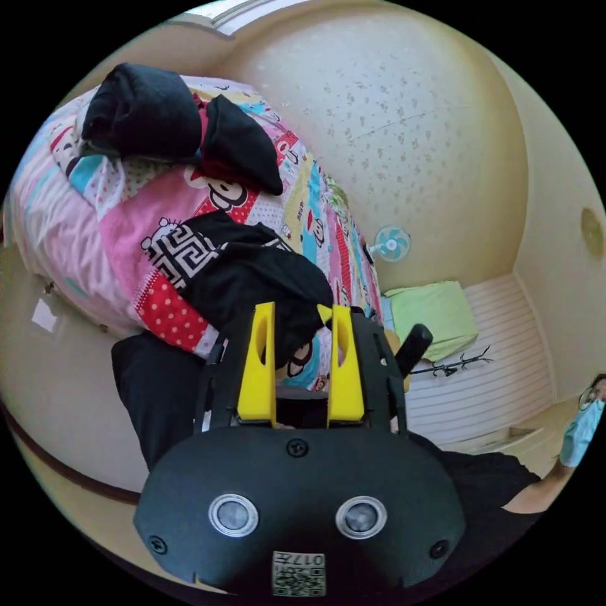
Which has more distance from the camera: the surface at x=257, y=165 or the surface at x=322, y=169? Use a full sentence.

Comparing the surface at x=322, y=169 with the surface at x=257, y=165, the object at greater depth is the surface at x=322, y=169.

If you measured straight from the surface at x=334, y=214 to the surface at x=322, y=169 with a ruler, what would you get in m? Use a full sentence.

The distance of the surface at x=334, y=214 from the surface at x=322, y=169 is about 0.55 meters.

Work out how far the surface at x=334, y=214 is from the camera's viewpoint. Answer in m. Use a full sentence.

In camera coordinates, the surface at x=334, y=214 has a depth of 1.14 meters.

What depth does the camera see the surface at x=443, y=232 at in m? Use a full sentence.

The surface at x=443, y=232 is at a depth of 1.56 meters.

Calculate the distance from the surface at x=406, y=315 to the surface at x=257, y=165. Answer in m. Use a full sentence.

Measured in 3D, the distance from the surface at x=406, y=315 to the surface at x=257, y=165 is 2.39 meters.

How far is the surface at x=406, y=315 from where the picture was taken in m? Use a full sentence.

The surface at x=406, y=315 has a depth from the camera of 2.18 meters.

